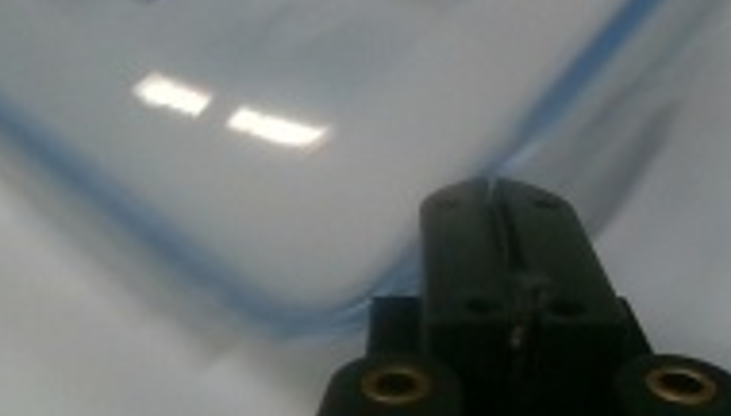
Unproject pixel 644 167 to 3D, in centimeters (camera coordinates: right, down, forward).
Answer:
(6.7, -1.0, 19.6)

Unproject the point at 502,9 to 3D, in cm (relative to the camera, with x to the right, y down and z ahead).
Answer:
(2.5, -3.6, 15.1)

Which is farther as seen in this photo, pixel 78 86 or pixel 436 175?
pixel 78 86

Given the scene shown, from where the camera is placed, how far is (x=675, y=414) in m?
0.068

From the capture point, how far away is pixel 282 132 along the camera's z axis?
5.55 inches

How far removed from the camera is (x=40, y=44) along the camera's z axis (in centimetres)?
15.7

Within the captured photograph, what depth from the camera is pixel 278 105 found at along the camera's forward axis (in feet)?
0.472

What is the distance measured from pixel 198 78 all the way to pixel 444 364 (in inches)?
3.39

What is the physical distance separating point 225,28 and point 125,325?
81 millimetres

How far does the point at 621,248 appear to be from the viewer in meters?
0.185

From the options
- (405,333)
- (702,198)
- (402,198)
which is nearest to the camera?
(405,333)

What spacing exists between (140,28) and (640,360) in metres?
0.114

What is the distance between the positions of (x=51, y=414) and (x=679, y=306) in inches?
5.46

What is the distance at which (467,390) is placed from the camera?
80mm

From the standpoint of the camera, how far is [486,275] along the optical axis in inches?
3.40

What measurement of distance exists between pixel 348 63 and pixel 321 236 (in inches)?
1.36

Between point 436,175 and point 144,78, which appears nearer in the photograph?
point 436,175

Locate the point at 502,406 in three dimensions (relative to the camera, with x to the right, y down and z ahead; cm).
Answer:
(1.3, 1.9, 8.0)

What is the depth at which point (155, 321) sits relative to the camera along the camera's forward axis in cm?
19.7

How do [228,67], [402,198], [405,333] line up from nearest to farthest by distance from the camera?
[405,333], [402,198], [228,67]

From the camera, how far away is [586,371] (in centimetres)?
7.8

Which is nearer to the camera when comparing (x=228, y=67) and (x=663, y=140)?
(x=228, y=67)
